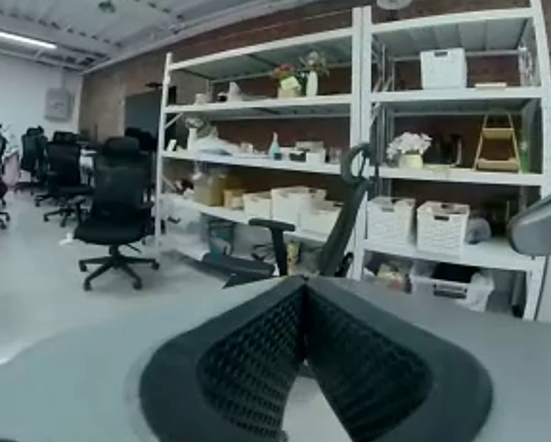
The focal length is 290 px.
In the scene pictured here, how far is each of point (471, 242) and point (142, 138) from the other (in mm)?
3544

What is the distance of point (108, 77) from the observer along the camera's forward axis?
4642mm

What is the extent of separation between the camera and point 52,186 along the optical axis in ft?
10.99

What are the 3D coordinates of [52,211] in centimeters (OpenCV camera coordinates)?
(-326.1, 4.7, 379.5)

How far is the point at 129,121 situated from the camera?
3.46 m

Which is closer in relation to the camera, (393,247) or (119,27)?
(393,247)

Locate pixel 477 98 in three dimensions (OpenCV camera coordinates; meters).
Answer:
(1.025, -0.561, 1.155)

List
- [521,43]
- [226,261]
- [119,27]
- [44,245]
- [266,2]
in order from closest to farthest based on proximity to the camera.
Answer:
[226,261], [521,43], [266,2], [44,245], [119,27]

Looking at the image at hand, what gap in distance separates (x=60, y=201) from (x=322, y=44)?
4829 millimetres

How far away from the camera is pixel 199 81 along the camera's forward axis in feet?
10.31

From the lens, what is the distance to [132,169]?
241.3cm

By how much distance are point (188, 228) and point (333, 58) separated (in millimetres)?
1935

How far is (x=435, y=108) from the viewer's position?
156.8 centimetres

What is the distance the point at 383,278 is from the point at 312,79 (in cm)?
136.8

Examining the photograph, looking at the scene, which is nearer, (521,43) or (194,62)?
(521,43)

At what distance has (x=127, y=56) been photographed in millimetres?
4095

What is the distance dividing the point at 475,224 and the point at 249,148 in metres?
1.59

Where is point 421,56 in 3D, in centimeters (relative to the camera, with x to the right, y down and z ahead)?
(85.2, -90.8, 133.7)

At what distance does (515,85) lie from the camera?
1.43m

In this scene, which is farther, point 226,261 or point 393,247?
point 393,247

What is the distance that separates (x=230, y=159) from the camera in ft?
7.08

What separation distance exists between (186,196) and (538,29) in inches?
111.99

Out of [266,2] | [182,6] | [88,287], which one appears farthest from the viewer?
[182,6]
